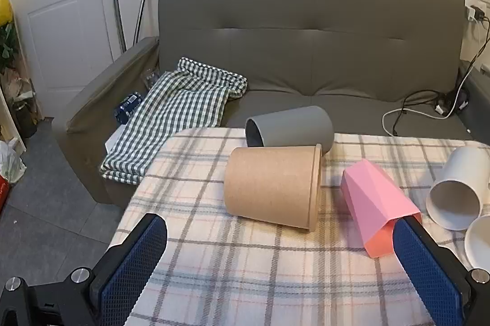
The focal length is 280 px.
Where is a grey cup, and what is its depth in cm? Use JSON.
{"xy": [294, 125], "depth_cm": 33.2}
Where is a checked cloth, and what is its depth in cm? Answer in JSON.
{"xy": [172, 110], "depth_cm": 76.0}
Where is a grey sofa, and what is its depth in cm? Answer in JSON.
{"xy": [312, 47], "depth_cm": 91.2}
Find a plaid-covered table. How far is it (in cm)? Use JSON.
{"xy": [267, 303], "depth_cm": 21.5}
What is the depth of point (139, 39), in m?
1.06
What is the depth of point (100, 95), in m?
0.70
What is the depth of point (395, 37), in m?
0.86
